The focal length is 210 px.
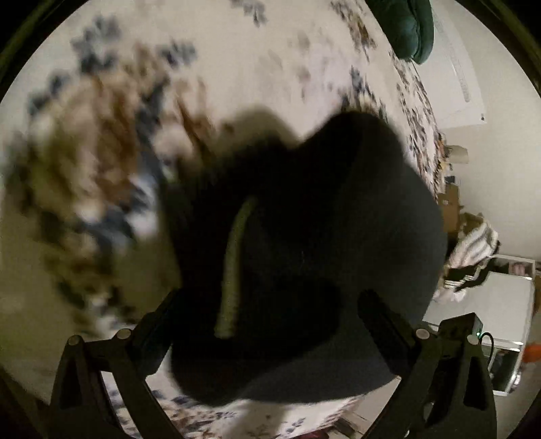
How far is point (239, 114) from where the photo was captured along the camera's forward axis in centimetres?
16.5

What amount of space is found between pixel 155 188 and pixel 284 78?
0.180 m

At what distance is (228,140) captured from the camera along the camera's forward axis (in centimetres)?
16.2

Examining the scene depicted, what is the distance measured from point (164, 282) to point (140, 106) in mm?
139

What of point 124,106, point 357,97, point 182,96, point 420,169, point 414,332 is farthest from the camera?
point 420,169

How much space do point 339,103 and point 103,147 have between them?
0.943 ft

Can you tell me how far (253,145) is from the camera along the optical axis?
6.95 inches

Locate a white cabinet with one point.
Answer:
[500, 304]

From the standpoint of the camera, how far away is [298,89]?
201 mm

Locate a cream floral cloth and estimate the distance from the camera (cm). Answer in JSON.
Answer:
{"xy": [101, 168], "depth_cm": 10.5}

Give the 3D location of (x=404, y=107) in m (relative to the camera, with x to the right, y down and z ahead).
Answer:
(0.403, -0.363, 0.449)

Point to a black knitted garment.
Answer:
(321, 220)

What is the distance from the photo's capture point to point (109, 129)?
0.338 feet

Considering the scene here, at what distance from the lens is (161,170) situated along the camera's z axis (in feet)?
0.437

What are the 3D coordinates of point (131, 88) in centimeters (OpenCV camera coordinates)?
(-10.9, -10.8, 10.5)

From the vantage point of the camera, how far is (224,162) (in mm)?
162

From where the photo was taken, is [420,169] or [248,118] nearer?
[248,118]

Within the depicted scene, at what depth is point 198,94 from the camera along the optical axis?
0.139 meters

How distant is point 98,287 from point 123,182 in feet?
0.266

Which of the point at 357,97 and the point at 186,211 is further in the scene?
the point at 357,97
